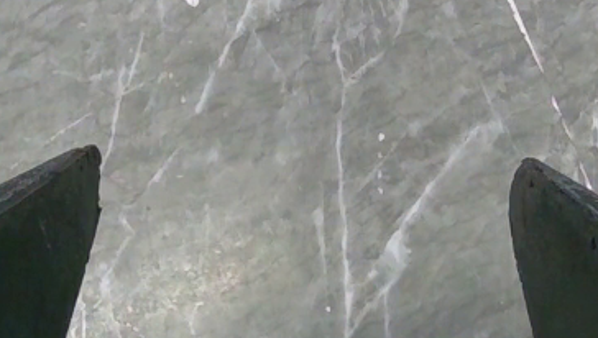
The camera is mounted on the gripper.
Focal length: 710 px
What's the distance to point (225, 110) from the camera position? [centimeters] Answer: 39.5
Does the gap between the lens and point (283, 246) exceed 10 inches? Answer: Yes.
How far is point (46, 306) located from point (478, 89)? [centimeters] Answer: 31.4
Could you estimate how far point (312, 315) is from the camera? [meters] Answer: 0.375
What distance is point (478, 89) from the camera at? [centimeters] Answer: 39.6
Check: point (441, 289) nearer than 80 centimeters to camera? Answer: Yes.
